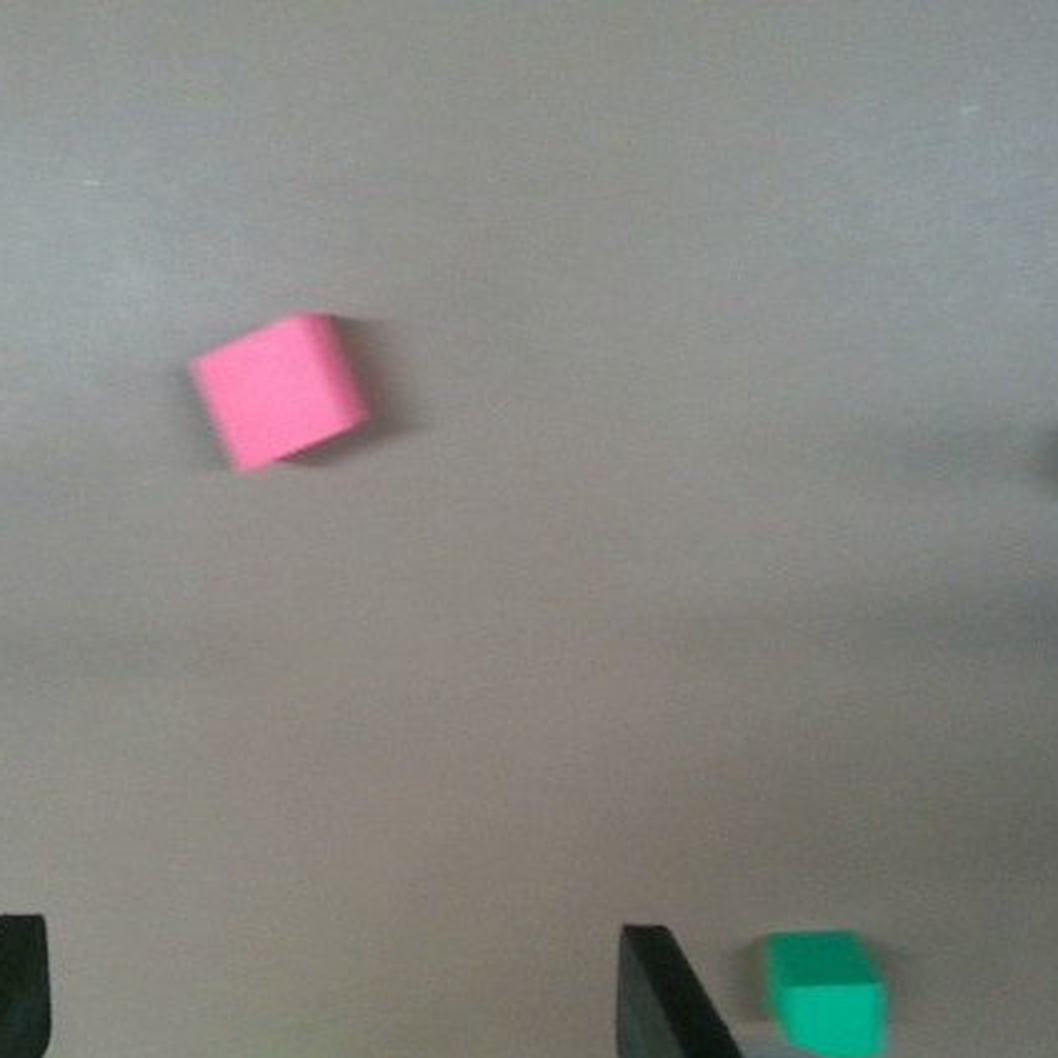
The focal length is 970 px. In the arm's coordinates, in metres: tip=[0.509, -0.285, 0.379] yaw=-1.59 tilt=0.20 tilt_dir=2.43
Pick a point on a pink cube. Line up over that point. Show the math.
Pink cube: at (278, 388)
Spot straight below the gripper: (467, 553)
Gap right in the image: about -0.087 m
Gap up in the image: about 0.092 m
Image right, in the arm's axes = (cos(yaw), sin(yaw)) = (cos(-1.59), sin(-1.59)) = (-0.019, -1.000)
Image up, in the arm's axes = (-sin(yaw), cos(yaw)) = (1.000, -0.019)
Move = gap right * image right + gap up * image up = -0.087 * (-0.019, -1.000) + 0.092 * (1.000, -0.019) = (0.094, 0.085) m
Target = tip + move = (0.509, -0.285) + (0.094, 0.085) = (0.603, -0.200) m
Length of the move = sqrt(0.094^2 + 0.085^2) = 0.127 m
Lined up already (within 0.02 m)? 0.127 >= 0.02, so no
